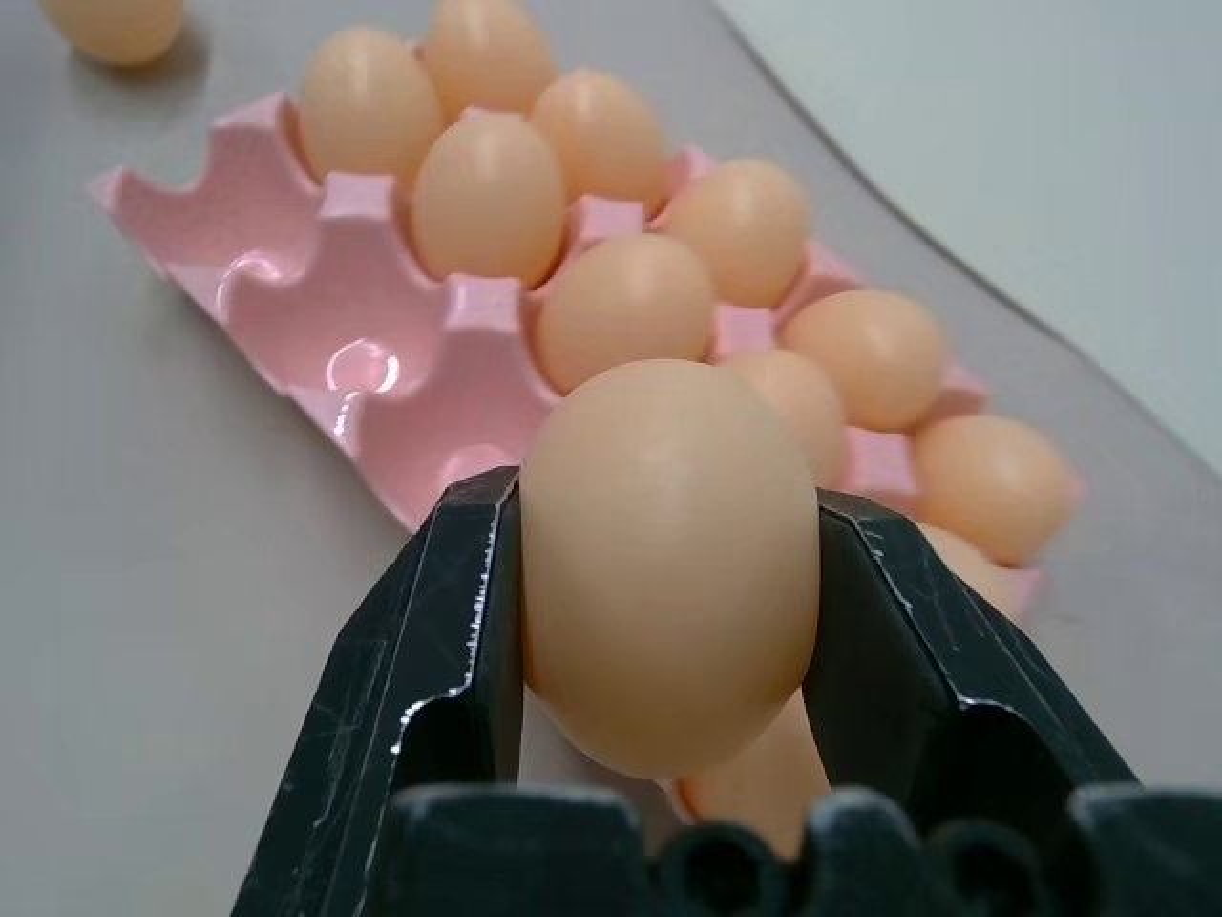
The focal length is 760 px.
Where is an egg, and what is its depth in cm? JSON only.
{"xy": [669, 562], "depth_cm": 7.9}
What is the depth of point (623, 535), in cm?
8.0
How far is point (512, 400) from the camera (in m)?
0.179
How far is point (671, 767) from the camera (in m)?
0.089
